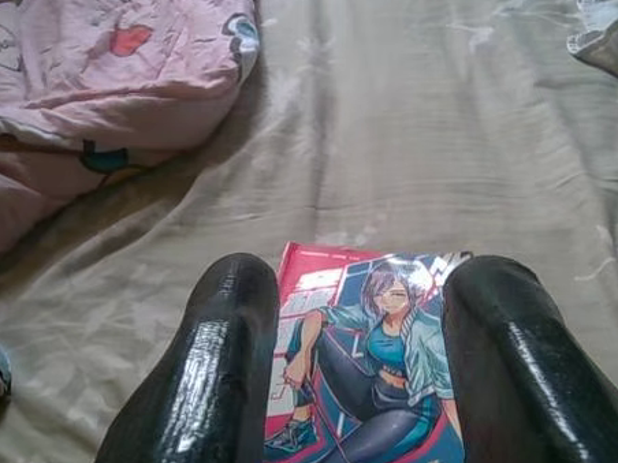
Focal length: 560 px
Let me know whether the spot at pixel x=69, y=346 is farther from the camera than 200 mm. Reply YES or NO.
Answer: YES
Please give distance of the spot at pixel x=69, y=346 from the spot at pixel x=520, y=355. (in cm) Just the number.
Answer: 39.9
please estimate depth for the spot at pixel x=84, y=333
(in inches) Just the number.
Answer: 16.1
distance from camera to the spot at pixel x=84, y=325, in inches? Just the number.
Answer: 16.3
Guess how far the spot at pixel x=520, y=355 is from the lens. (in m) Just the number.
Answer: 0.068
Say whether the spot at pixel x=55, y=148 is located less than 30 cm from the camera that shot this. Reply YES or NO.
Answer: NO
